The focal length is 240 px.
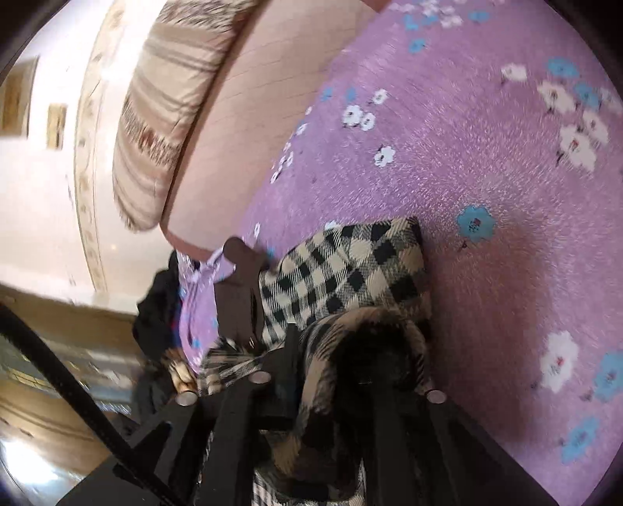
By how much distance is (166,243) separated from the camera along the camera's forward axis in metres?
0.89

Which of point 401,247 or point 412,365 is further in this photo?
point 401,247

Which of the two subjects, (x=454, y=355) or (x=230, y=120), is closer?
(x=454, y=355)

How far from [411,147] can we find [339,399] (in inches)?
6.32

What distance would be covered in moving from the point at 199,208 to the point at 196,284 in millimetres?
251

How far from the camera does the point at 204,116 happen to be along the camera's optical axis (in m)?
0.32

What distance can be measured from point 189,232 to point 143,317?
0.52 meters

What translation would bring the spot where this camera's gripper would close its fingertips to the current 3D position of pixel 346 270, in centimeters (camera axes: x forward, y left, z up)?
(3.0, -2.5, 3.5)

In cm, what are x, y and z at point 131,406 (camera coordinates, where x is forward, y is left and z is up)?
(49.0, 54.1, -42.5)

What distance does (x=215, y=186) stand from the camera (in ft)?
1.41

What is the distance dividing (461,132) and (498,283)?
0.09m

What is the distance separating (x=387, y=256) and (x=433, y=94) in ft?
0.43

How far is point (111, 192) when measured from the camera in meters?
0.62

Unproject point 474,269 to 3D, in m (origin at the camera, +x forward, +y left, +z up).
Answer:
(0.102, -0.086, -0.001)

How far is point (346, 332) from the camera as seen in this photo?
0.09 m

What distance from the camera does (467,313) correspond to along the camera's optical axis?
10.2cm

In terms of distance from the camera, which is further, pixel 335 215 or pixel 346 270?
pixel 335 215

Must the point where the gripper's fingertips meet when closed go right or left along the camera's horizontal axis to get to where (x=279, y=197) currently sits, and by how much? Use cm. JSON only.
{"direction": "left", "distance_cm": 3.9}

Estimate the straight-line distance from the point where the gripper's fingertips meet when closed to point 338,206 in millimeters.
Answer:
120

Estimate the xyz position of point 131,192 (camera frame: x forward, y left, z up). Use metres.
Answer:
(0.412, 0.396, 0.171)

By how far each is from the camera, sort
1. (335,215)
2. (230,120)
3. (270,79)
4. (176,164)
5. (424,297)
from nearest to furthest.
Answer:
(424,297) → (335,215) → (270,79) → (230,120) → (176,164)

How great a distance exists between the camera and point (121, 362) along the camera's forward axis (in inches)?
37.60

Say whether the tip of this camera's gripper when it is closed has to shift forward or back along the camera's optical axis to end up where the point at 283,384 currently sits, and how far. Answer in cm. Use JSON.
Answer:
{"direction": "back", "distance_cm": 4.9}

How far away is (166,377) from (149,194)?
0.56 metres

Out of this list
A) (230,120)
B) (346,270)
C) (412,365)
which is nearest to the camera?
(412,365)

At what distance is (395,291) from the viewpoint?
0.415 ft

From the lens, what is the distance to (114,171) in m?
0.43
